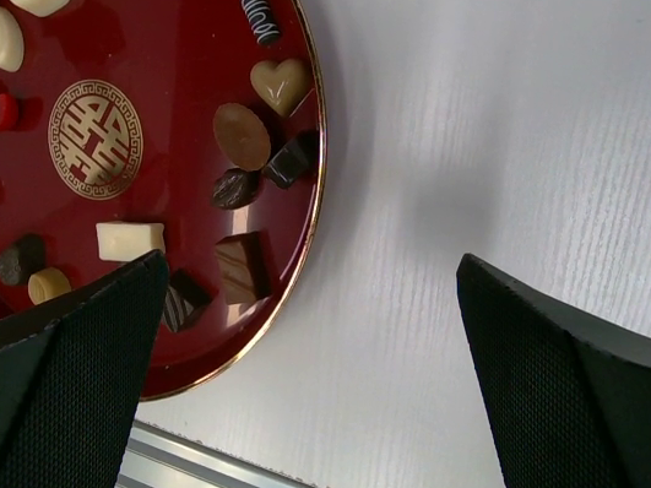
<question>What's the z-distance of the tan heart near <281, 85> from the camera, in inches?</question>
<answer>8.9 inches</answer>
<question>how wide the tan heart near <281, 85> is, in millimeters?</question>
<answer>26 millimeters</answer>
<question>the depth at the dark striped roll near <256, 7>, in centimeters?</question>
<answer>22.8 centimeters</answer>
